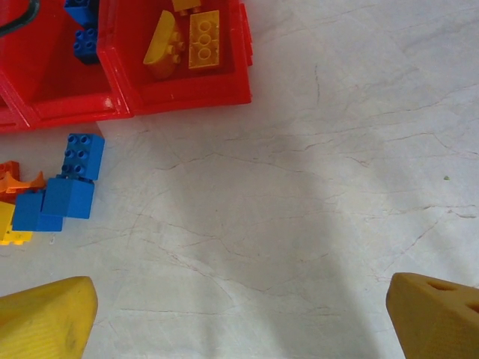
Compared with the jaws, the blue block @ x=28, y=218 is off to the left.
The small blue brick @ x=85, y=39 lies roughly 35.8 cm from the fingertips.
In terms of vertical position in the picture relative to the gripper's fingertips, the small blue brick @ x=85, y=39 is further up.
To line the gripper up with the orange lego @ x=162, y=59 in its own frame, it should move 7.8 cm to the left and 5.1 cm up.
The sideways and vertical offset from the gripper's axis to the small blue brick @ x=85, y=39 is 17.6 cm to the left and 7.0 cm up.
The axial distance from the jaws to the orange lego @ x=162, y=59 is 25.5 cm.
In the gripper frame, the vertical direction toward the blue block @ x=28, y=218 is down.
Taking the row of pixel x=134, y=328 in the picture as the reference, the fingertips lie above it.
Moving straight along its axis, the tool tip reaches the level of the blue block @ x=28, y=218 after 18.0 cm.
